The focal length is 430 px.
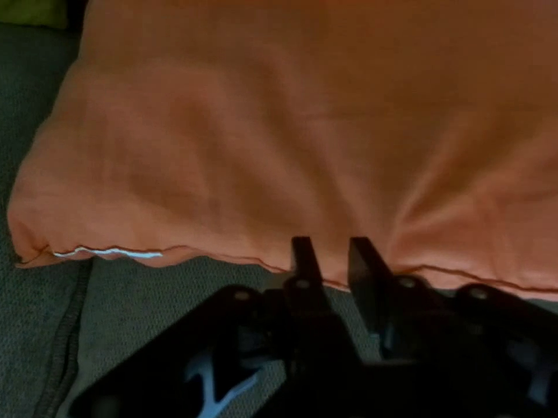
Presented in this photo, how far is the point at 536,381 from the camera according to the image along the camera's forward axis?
108 millimetres

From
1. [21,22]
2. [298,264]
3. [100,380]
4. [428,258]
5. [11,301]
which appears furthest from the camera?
[21,22]

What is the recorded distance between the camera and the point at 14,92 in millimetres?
325

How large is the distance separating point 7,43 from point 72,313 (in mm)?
223

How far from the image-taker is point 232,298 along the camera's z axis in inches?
4.61

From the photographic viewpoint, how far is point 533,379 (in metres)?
0.108

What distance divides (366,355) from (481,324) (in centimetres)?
21.8

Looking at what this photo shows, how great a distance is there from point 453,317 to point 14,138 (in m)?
0.335

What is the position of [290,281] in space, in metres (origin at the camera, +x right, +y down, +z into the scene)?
(0.004, 0.022, 0.130)

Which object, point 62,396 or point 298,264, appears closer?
point 298,264

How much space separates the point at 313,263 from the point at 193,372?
64 millimetres

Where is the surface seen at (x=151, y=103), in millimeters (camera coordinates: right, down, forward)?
(-73, -61, 241)

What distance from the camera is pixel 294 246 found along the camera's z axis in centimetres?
16.0

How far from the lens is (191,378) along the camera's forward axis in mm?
92

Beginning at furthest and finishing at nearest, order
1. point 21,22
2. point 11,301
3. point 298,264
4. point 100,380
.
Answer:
point 21,22, point 11,301, point 298,264, point 100,380

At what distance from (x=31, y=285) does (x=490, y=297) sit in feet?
0.991

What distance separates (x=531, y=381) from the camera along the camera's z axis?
0.356 feet

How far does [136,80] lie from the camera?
242mm

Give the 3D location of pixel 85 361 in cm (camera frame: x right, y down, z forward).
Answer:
(-14.3, 11.3, 30.8)

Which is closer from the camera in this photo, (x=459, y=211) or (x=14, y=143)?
(x=459, y=211)

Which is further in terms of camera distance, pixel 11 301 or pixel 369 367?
pixel 11 301

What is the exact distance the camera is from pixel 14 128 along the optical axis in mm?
320
